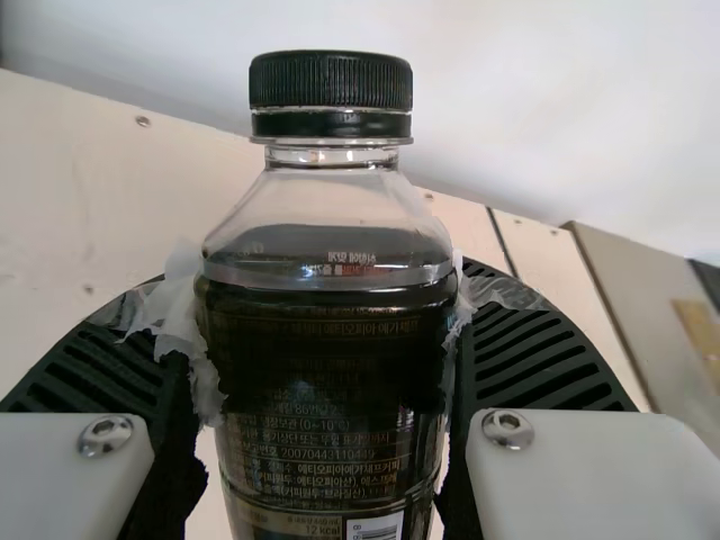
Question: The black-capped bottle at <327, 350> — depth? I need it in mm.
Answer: 87 millimeters

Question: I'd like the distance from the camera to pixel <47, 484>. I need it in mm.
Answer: 61 millimeters

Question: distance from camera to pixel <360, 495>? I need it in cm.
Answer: 9.5 centimeters

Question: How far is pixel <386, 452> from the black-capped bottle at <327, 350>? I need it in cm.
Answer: 2.8 centimeters

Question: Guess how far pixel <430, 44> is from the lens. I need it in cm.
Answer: 54.2 centimeters

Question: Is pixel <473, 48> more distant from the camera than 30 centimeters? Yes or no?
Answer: yes

